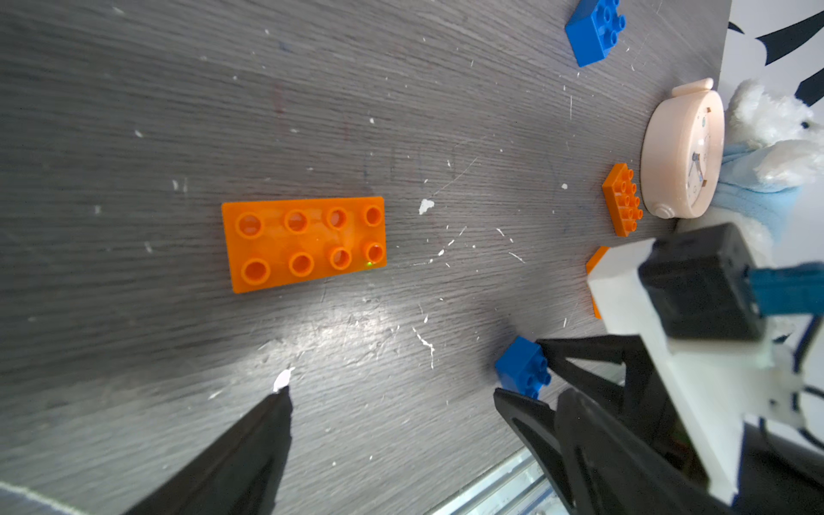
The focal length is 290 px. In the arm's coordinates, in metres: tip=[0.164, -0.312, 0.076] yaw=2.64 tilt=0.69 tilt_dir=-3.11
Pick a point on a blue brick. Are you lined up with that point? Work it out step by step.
Blue brick: at (522, 363)
Spot straight below the gripper: (346, 341)
Error right in the picture ≈ 0.120 m
Error up in the picture ≈ -0.040 m
Picture right, in the arm's axes = (cos(yaw), sin(yaw)) = (cos(2.64), sin(2.64)) = (-0.877, 0.481)
Picture up, in the arm's axes = (-sin(yaw), cos(yaw)) = (-0.481, -0.877)
Move = error right × picture right + error up × picture up = 0.120 × (-0.877, 0.481) + (-0.040) × (-0.481, -0.877) = (-0.086, 0.093) m
Goal = tip + move = (0.164, -0.312) + (-0.086, 0.093) = (0.078, -0.219) m
Distance to move = √((-0.086)² + 0.093²) = 0.127 m
Lined up (within 0.02 m)? 0.127 ≥ 0.02, so no
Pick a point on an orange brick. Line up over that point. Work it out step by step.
Orange brick: at (290, 240)
Spot straight below the gripper: (346, 341)
Error right in the picture ≈ -0.025 m
Error up in the picture ≈ 0.050 m
Picture right, in the arm's axes = (cos(yaw), sin(yaw)) = (cos(2.64), sin(2.64)) = (-0.877, 0.481)
Picture up, in the arm's axes = (-sin(yaw), cos(yaw)) = (-0.481, -0.877)
Move = error right × picture right + error up × picture up = -0.025 × (-0.877, 0.481) + 0.050 × (-0.481, -0.877) = (-0.002, -0.056) m
Goal = tip + move = (0.164, -0.312) + (-0.002, -0.056) = (0.162, -0.368) m
Distance to move = √((-0.002)² + (-0.056)²) = 0.056 m
Already lined up (within 0.02 m)? 0.056 ≥ 0.02, so no
